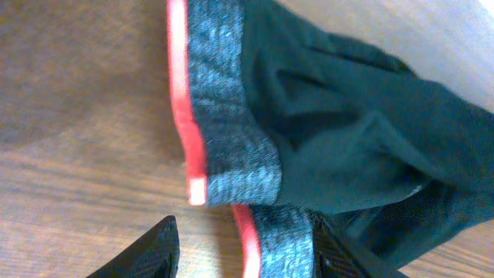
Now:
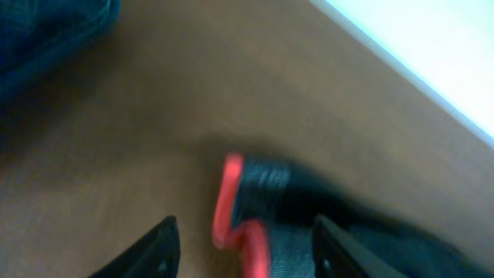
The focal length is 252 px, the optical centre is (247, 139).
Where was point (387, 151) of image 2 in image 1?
out of view
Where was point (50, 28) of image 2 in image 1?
out of view
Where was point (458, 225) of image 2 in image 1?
[401, 40]
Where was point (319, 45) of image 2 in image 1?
out of view
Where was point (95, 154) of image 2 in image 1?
out of view
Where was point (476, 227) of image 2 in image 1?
[416, 42]
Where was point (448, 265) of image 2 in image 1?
[388, 71]
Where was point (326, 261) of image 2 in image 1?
on the gripper
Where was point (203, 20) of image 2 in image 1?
out of view
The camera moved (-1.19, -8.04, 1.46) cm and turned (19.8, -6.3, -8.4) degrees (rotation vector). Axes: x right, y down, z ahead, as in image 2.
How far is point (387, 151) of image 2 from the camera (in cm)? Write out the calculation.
Same point in image 1: out of view, so can't triangulate
Depth ≈ 26.9 cm
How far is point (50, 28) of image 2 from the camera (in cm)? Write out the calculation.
Same point in image 1: out of view, so can't triangulate
Depth ≈ 14.6 cm
